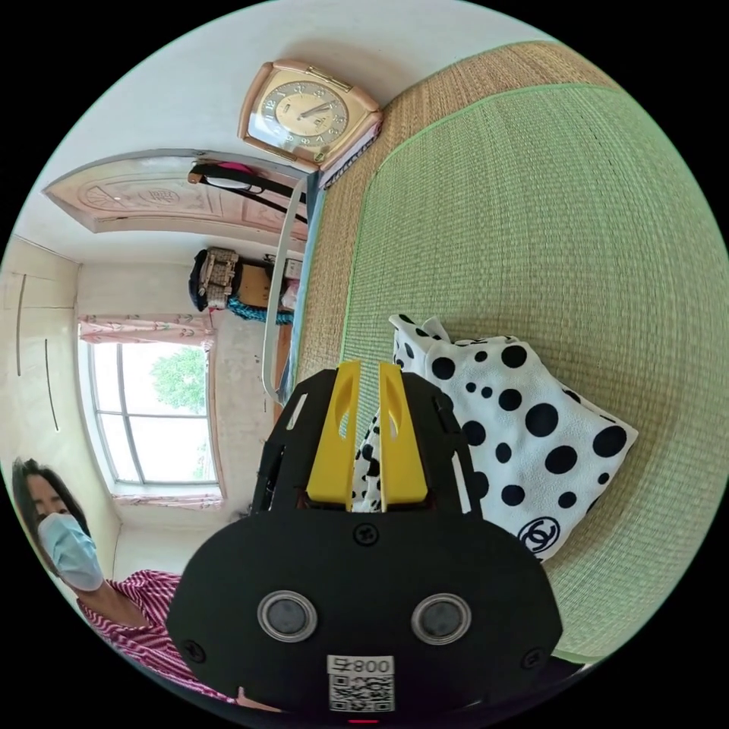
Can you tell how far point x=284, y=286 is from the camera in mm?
Around 1911 mm.
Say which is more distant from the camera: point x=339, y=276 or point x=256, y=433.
Point x=256, y=433.
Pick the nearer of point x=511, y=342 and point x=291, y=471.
Point x=291, y=471.
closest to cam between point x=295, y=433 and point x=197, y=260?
Point x=295, y=433.
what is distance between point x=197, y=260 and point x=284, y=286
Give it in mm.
Around 880 mm.
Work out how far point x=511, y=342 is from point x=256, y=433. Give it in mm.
Around 3469 mm.
